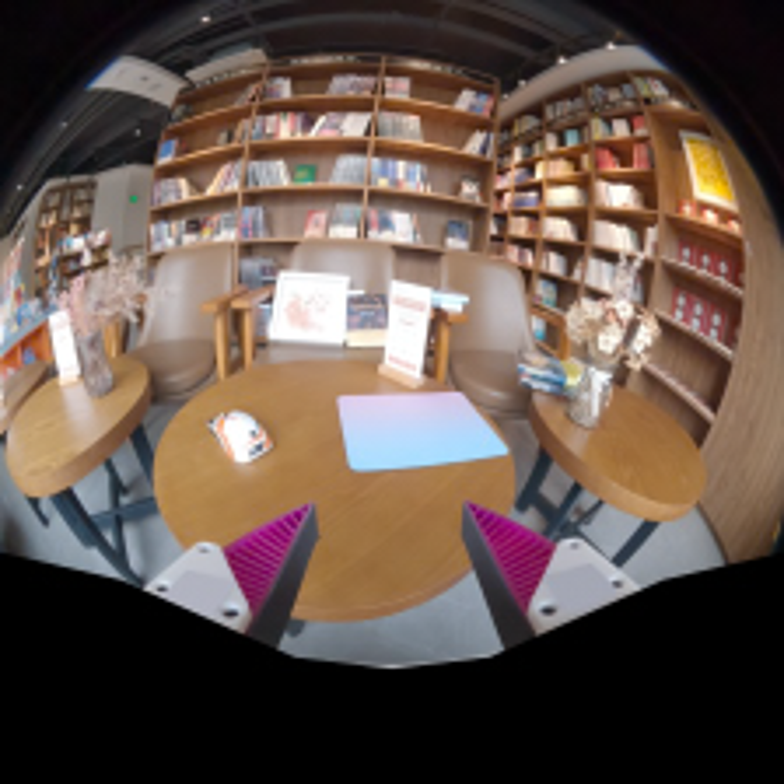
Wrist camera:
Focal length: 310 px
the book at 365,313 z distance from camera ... 44.2 inches
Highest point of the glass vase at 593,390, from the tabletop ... 5.0 inches
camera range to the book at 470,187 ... 68.8 inches
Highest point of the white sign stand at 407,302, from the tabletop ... 7.4 inches
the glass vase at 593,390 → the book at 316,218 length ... 81.1 inches
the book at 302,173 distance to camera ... 66.3 inches
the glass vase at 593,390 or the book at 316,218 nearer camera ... the glass vase
